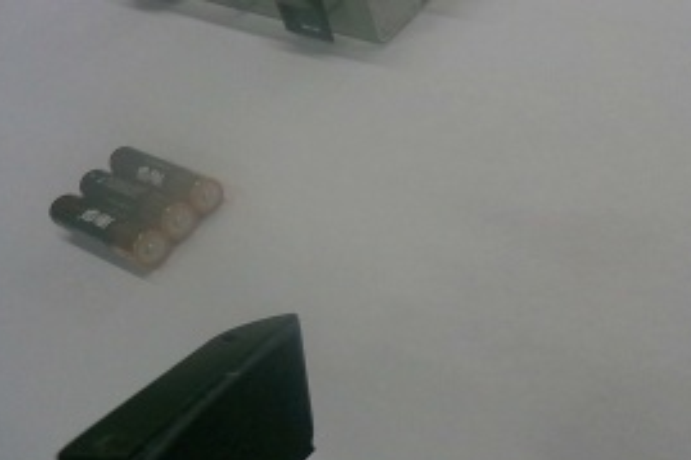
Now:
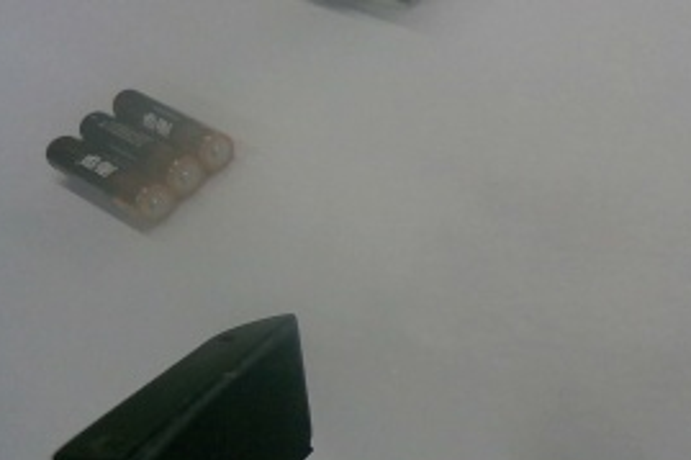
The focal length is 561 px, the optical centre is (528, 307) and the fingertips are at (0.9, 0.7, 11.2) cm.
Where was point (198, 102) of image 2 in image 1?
[188, 152]
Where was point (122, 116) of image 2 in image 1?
[118, 172]
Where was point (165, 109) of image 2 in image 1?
[158, 161]
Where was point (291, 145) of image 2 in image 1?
[278, 183]
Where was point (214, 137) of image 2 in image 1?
[203, 182]
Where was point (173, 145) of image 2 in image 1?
[166, 193]
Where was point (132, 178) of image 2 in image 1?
[128, 227]
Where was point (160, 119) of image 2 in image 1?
[153, 171]
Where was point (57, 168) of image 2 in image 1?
[61, 225]
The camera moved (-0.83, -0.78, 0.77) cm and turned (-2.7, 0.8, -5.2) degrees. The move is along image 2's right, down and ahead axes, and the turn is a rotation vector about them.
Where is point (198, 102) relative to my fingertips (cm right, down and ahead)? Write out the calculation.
Same point in image 1: (188, 152)
Lens distortion: small
Without the rotation = (188, 152) rotated by (2.7, -0.8, 5.2) degrees = (189, 90)
Shift in y = 90 − 102 = -12 px
Pixels from centre = 90 − 307 = -217 px
Depth = (focal length × move down − pixels from centre × move ahead) / shift = (561 × (-0.78) − (-217) × 0.77) / (-12) = (-437.58 − (-167.09)) / (-12) = -270.49 / (-12) = 22.5 cm
Right of the camera ≈ -13.3 cm
Down from the camera ≈ -8.4 cm
Offset = (right, down, depth) − fingertips = (-13.3, -8.4, 22.5) − (0.9, 0.7, 11.2) = (-14.2, -9.1, 11.3) cm
Between the fingers? no
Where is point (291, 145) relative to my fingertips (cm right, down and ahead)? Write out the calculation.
Same point in image 1: (278, 183)
Lens distortion: small
Without the rotation = (278, 183) rotated by (2.7, -0.8, 5.2) degrees = (279, 131)
Shift in y = 131 − 145 = -14 px
Pixels from centre = 131 − 307 = -176 px
Depth = (focal length × move down − pixels from centre × move ahead) / shift = (561 × (-0.78) − (-176) × 0.77) / (-14) = (-437.58 − (-135.52)) / (-14) = -302.06 / (-14) = 21.6 cm
Right of the camera = (x − centre x) × depth / focal length = (291 − 528) × 21.6 / 561 = -9.1 cm
Down from the camera = (y − centre y) × depth / focal length = (145 − 307) × 21.6 / 561 = -6.2 cm
Offset = (right, down, depth) − fingertips = (-9.1, -6.2, 21.6) − (0.9, 0.7, 11.2) = (-10.0, -6.9, 10.4) cm
Between the fingers? no
